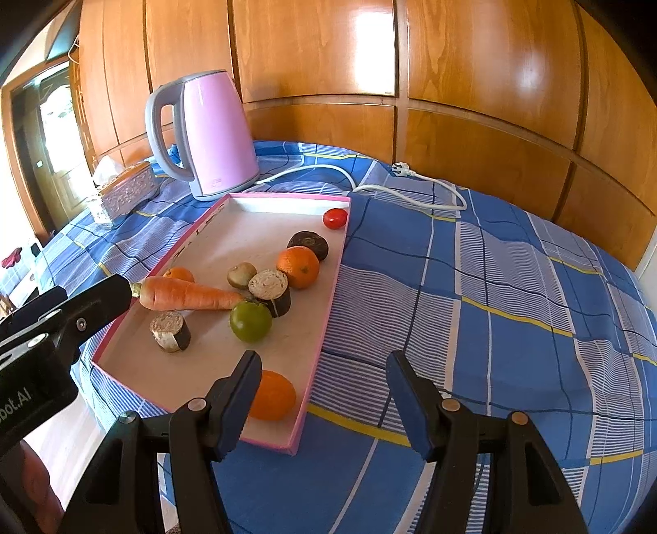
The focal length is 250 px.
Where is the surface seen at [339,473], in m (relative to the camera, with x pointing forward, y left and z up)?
(0.124, -0.011, -0.115)

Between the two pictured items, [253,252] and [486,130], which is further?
[486,130]

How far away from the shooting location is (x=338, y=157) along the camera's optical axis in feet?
1.572

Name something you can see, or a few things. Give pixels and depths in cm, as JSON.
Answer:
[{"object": "pink electric kettle", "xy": [210, 136], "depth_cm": 33.2}, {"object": "small brownish fruit", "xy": [241, 275], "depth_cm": 22.7}, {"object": "red tomato", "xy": [335, 218], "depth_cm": 29.7}, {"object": "green tomato", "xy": [249, 321], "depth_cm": 18.1}, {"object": "carrot", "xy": [187, 294], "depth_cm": 19.0}, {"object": "silver tissue box", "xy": [125, 191], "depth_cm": 41.0}]

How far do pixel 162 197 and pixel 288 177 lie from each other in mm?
310

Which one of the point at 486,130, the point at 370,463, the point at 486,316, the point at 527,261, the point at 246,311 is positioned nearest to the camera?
the point at 370,463

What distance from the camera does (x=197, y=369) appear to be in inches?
6.95

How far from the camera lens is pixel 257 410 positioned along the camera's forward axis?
0.137 meters

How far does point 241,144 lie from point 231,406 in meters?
0.431

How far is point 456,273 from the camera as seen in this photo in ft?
0.835

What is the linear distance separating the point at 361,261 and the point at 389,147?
32.0cm

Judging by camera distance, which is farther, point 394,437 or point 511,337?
point 511,337

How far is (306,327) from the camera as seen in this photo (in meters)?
0.206

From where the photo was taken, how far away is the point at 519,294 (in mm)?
225

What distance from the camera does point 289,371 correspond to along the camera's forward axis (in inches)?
6.99

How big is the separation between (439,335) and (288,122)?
526mm

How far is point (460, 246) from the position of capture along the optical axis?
0.938ft

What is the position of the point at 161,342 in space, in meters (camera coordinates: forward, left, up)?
(0.175, 0.132, -0.046)
